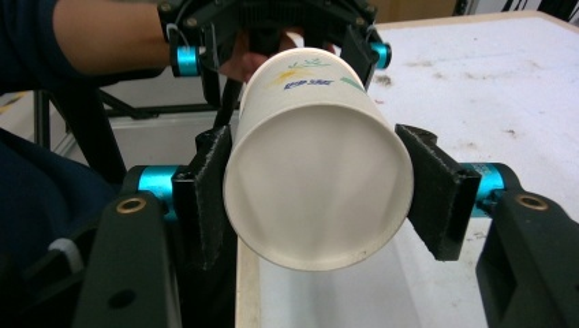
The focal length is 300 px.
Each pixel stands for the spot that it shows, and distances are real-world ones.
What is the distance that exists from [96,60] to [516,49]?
559mm

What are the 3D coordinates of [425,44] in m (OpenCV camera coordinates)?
(0.215, -0.188, 0.466)

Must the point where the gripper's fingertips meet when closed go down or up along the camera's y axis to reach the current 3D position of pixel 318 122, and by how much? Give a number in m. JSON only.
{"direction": "up", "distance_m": 0.017}

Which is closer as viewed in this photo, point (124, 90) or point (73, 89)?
point (73, 89)

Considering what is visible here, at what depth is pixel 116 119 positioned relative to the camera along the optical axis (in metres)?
1.592

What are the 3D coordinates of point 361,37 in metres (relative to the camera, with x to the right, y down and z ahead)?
(0.040, -0.069, 0.163)

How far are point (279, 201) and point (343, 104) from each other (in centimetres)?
3.3

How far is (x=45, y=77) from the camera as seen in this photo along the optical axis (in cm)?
32.3

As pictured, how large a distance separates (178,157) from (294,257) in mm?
1333

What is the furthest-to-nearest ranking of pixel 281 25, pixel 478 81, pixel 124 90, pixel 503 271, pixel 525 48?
pixel 124 90 → pixel 525 48 → pixel 478 81 → pixel 281 25 → pixel 503 271

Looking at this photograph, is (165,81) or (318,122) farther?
(165,81)

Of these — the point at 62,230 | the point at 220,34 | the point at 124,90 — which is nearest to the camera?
the point at 220,34

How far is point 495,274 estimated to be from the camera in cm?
7.0

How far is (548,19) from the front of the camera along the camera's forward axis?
508 millimetres

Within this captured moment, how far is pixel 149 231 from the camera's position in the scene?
6.0 centimetres

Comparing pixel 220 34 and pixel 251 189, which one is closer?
pixel 251 189

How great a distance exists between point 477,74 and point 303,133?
40.7cm

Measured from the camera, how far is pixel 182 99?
5.601 ft

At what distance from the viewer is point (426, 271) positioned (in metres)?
0.198

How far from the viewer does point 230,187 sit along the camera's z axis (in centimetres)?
8.5

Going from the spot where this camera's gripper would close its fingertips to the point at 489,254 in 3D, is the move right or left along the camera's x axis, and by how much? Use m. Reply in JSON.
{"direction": "right", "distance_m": 0.040}

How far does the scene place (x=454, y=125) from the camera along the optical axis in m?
0.312

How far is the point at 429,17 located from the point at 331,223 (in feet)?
6.902

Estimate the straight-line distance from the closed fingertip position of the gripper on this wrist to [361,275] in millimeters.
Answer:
118

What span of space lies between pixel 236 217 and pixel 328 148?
0.112 ft

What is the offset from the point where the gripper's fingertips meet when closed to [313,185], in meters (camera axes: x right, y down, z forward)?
(-0.002, 0.000, -0.027)

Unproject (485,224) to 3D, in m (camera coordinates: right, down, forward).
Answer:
(0.148, 0.046, 0.222)
